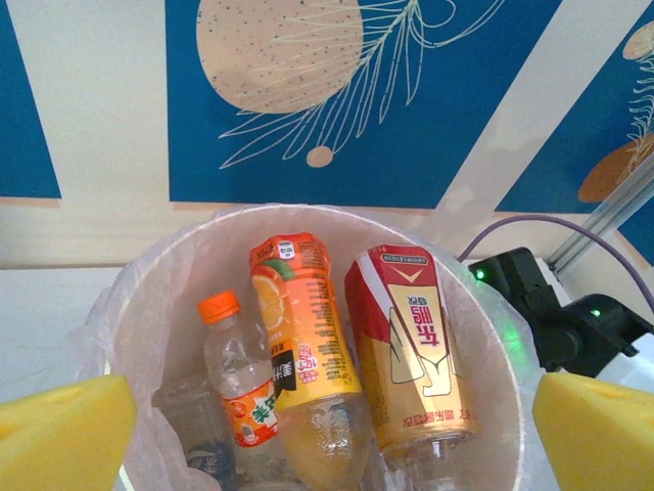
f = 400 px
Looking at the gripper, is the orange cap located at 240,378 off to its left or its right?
My answer: left.
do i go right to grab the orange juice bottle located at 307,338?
nope
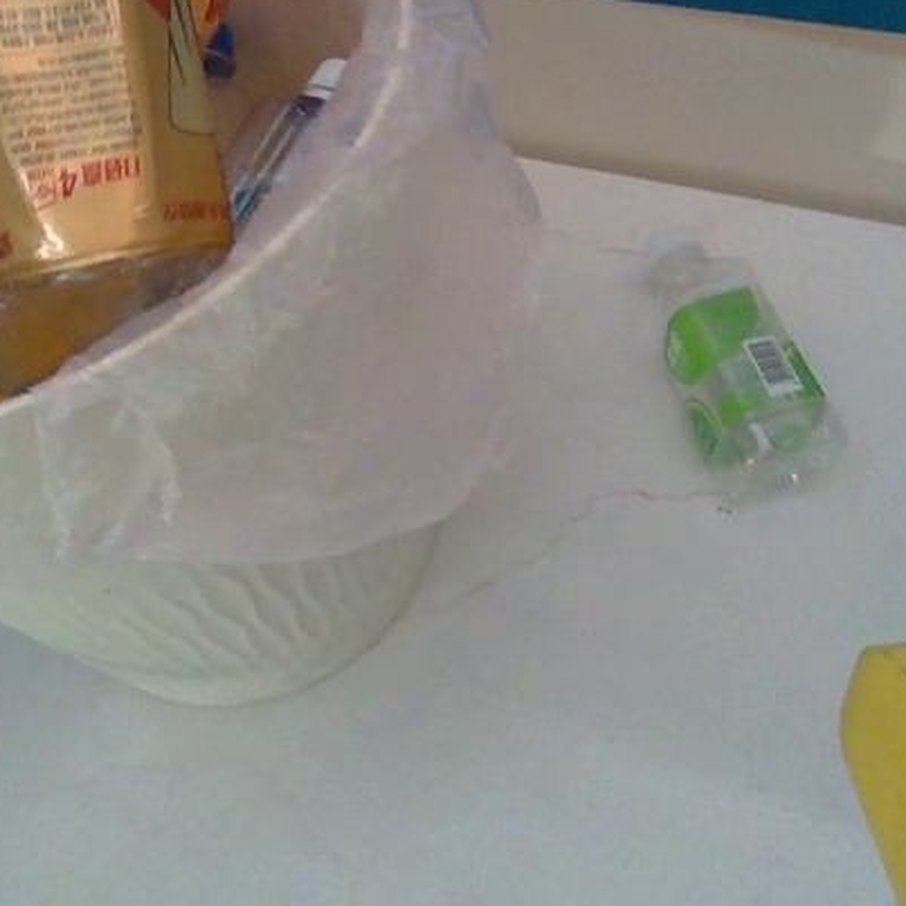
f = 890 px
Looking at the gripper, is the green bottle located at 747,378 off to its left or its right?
My answer: right.
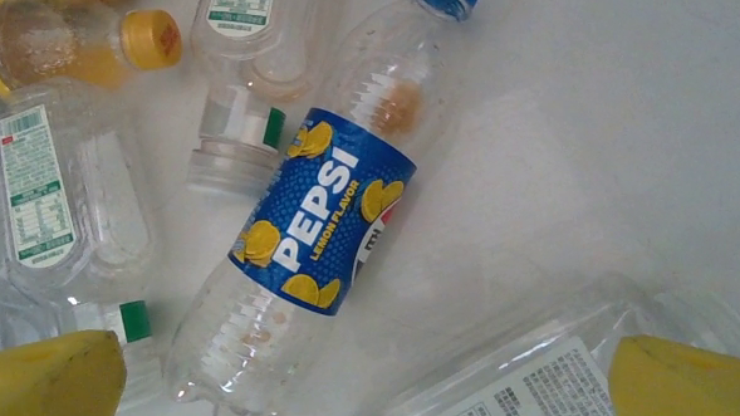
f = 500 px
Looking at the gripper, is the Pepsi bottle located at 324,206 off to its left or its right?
My answer: left.
